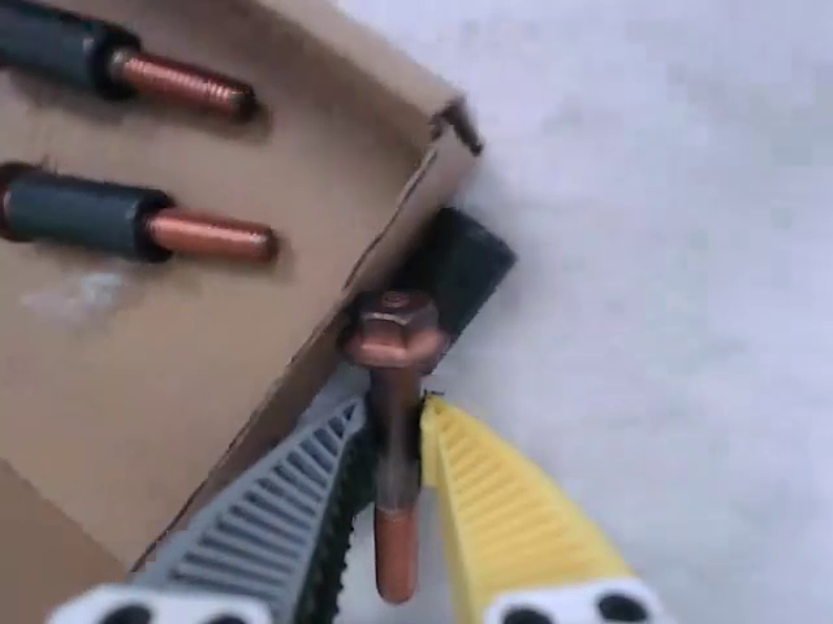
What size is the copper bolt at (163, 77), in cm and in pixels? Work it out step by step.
Actual span ~ 3.7 cm
Edges: (110, 62), (255, 104)
Apparent span = sqrt((255 - 110)**2 + (104 - 62)**2) = 151 px
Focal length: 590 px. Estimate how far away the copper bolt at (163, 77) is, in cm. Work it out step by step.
Distance from the camera = focal length * actual span / apparent span = 590 * 3.7 / 151 = 14.5 cm
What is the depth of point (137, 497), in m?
0.172
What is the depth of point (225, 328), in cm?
16.0
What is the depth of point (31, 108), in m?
0.163
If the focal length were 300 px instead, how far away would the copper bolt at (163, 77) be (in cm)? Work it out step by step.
Distance from the camera = focal length * actual span / apparent span = 300 * 3.7 / 151 = 7.4 cm
